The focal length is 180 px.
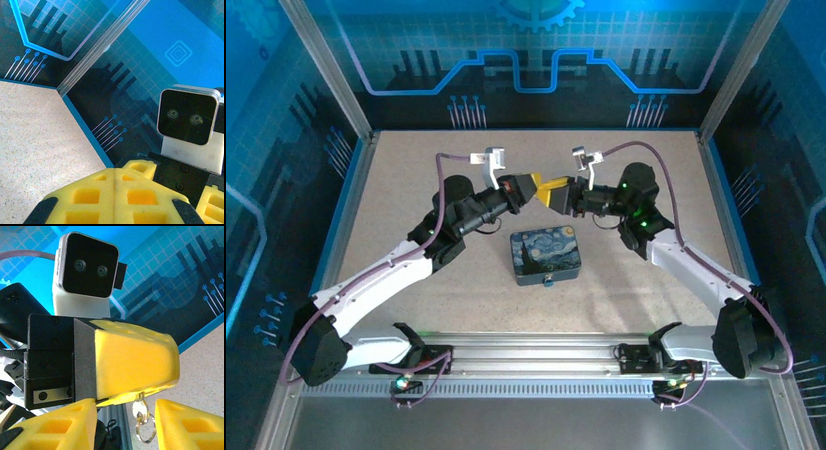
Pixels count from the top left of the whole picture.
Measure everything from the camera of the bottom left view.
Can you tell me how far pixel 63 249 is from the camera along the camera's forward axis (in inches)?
5.20

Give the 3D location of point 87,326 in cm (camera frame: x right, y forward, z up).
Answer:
(-1.3, 9.8, 0.6)

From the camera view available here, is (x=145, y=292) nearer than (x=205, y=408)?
No

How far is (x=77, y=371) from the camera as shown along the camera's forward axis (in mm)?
112

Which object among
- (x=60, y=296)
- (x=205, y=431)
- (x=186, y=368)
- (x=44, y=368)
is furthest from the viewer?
(x=186, y=368)

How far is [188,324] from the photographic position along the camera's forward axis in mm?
737

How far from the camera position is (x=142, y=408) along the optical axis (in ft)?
0.319

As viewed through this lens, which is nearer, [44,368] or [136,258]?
[44,368]

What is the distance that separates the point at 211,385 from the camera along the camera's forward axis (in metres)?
0.481

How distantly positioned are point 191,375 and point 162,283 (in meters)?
0.355

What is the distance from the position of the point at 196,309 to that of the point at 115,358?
0.731 meters

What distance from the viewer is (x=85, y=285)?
0.146m

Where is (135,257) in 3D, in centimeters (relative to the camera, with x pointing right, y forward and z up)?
(8.6, 65.8, 29.3)

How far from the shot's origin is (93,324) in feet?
0.334

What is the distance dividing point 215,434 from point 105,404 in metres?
0.065

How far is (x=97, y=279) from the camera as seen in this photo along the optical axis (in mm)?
148
